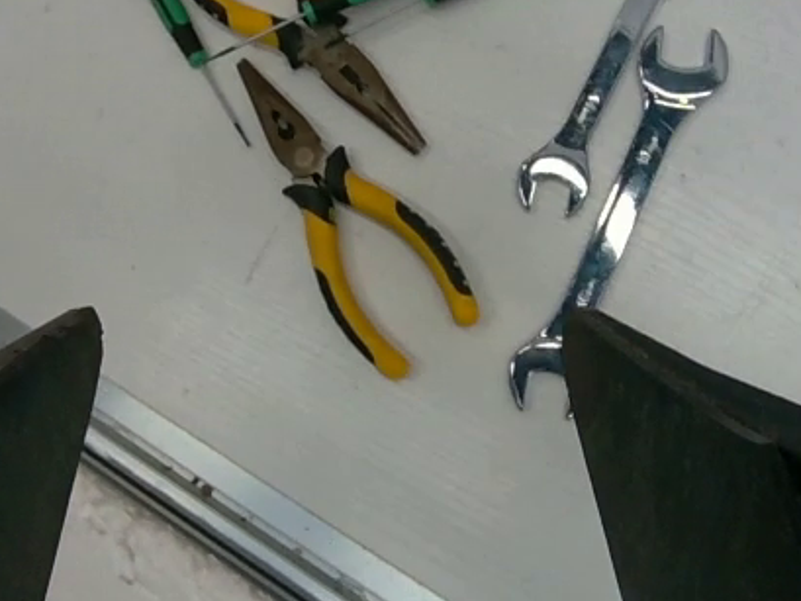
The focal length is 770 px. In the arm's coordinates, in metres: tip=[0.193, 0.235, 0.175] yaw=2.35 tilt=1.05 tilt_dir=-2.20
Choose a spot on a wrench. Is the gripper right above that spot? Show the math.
Wrench: at (676, 91)
Spot straight below the gripper: (449, 348)
Gap right in the picture ≈ 0.098 m
Gap up in the picture ≈ 0.102 m
Picture right, in the arm's axes = (cos(yaw), sin(yaw)) = (cos(2.35), sin(2.35)) = (-0.703, 0.711)
Picture up, in the arm's axes = (-sin(yaw), cos(yaw)) = (-0.711, -0.703)
Move = gap right · picture right + gap up · picture up = 0.098 · (-0.703, 0.711) + 0.102 · (-0.711, -0.703) = (-0.141, -0.002) m
New position = tip + move = (0.193, 0.235) + (-0.141, -0.002) = (0.052, 0.233) m
Distance to move = √((-0.141)² + (-0.002)²) = 0.141 m
Lined up (within 0.02 m)? 0.141 ≥ 0.02, so no
